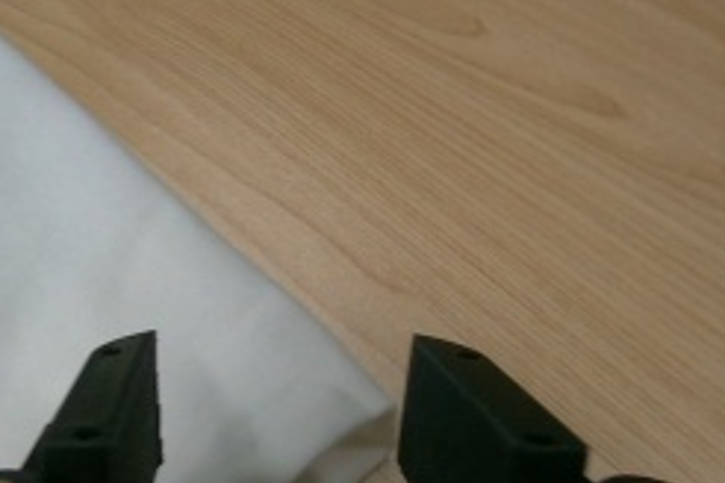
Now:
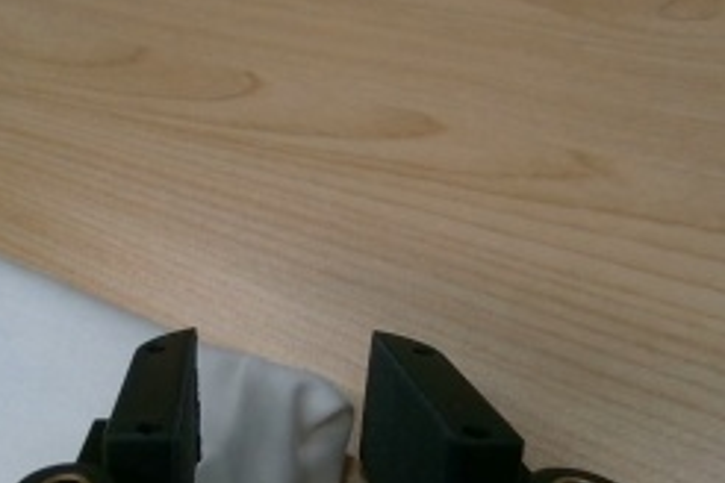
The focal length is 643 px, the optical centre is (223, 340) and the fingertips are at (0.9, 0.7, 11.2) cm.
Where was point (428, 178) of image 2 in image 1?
[606, 148]
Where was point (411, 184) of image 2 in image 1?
[591, 148]
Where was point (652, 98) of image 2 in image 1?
out of view
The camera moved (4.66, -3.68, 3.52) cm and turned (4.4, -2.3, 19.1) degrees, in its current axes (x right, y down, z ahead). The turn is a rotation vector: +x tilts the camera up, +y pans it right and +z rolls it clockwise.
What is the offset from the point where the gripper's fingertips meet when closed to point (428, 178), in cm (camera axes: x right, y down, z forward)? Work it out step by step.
Match in image 1: (606, 148)
Lens distortion: small
Corrected for the turn = (606, 148) rotated by (-4.4, 2.3, -19.1) degrees = (554, 79)
Shift in x = 554 - 428 = 126 px
Pixels from centre = 554 - 223 = 331 px
Depth = (focal length * move right - pixels from centre * move ahead) / shift = (643 * 4.66 - 331 * 3.52) / 126 = (2996.38 - 1165.12) / 126 = 1831.26 / 126 = 14.5 cm
Right of the camera = (x - centre x) * depth / focal length = (428 - 223) * 14.5 / 643 = 4.6 cm
Down from the camera = (y - centre y) * depth / focal length = (178 - 340) * 14.5 / 643 = -3.7 cm
From the fingertips = (right, down, depth) - fingertips = (4.6, -3.7, 14.5) - (0.9, 0.7, 11.2) = (3.7, -4.4, 3.3) cm
Is that point where the fingertips would close? no
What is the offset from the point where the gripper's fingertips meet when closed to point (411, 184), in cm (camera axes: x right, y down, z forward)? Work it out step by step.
Match in image 1: (591, 148)
Lens distortion: small
Corrected for the turn = (591, 148) rotated by (-4.4, 2.3, -19.1) degrees = (540, 84)
Shift in x = 540 - 411 = 129 px
Pixels from centre = 540 - 223 = 317 px
Depth = (focal length * move right - pixels from centre * move ahead) / shift = (643 * 4.66 - 317 * 3.52) / 129 = (2996.38 - 1115.84) / 129 = 1880.54 / 129 = 14.6 cm
Right of the camera = (x - centre x) * depth / focal length = (411 - 223) * 14.6 / 643 = 4.3 cm
Down from the camera = (y - centre y) * depth / focal length = (184 - 340) * 14.6 / 643 = -3.5 cm
From the fingertips = (right, down, depth) - fingertips = (4.3, -3.5, 14.6) - (0.9, 0.7, 11.2) = (3.4, -4.2, 3.4) cm
Is that point where the fingertips would close? no
